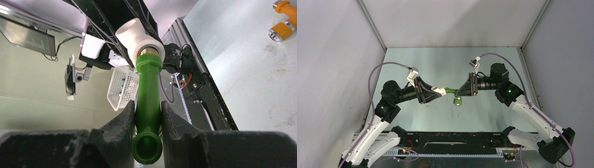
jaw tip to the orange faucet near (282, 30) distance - 14.3 in.
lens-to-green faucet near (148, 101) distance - 4.8 in.
